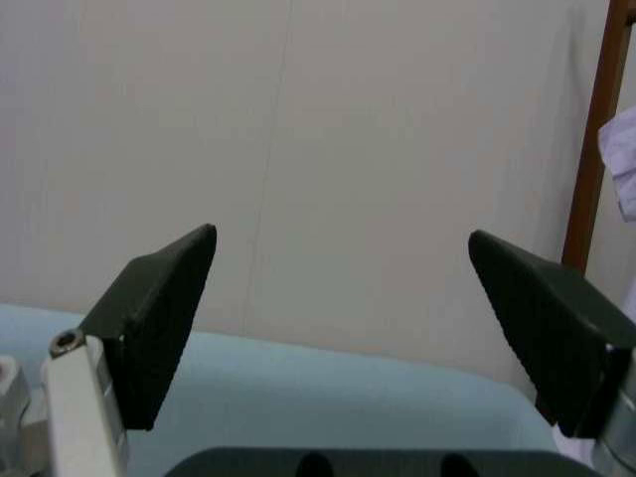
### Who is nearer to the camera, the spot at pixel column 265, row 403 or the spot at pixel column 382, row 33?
spot at pixel column 265, row 403

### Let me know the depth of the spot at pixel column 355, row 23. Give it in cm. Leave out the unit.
61.9

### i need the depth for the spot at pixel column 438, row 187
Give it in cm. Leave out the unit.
71.3

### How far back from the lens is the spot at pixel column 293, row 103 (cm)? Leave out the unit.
59.7

